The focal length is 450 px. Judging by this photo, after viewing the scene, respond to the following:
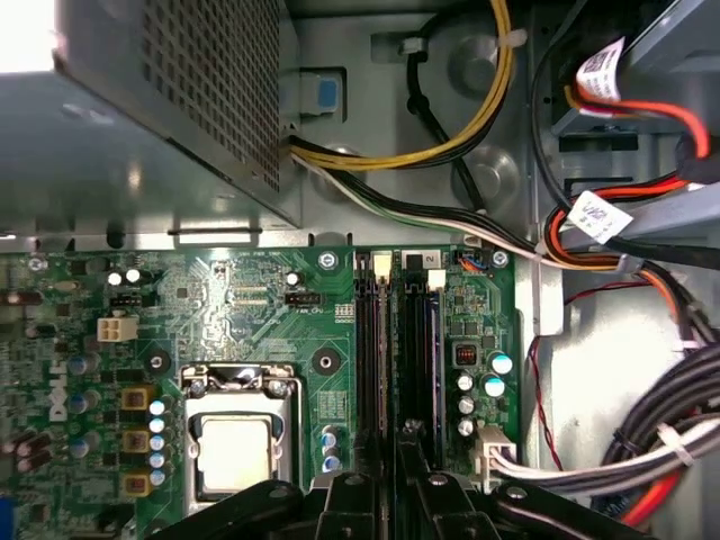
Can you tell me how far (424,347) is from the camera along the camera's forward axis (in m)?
0.17

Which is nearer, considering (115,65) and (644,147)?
(115,65)

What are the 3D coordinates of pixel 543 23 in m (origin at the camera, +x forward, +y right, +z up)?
(0.195, 0.082, 0.112)

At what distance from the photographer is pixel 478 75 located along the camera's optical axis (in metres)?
0.20

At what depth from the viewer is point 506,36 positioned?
14.0cm

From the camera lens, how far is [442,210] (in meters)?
0.19

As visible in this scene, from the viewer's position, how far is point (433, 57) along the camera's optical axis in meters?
0.20

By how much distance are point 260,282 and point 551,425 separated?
143 mm

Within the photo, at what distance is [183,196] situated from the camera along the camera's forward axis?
127 mm

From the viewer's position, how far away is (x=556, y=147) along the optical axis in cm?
19.1

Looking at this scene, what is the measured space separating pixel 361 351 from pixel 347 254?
0.04 meters

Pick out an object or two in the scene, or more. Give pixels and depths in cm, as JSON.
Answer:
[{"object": "motherboard", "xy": [260, 305], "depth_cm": 19.3}, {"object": "processor", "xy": [237, 451], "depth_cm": 18.6}]

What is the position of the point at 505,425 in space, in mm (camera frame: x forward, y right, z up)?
(181, 60, -61)

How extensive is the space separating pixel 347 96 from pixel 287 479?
0.17 m

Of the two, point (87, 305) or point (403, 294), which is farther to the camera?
point (87, 305)

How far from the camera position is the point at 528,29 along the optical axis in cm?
19.7

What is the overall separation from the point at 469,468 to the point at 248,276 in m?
0.12
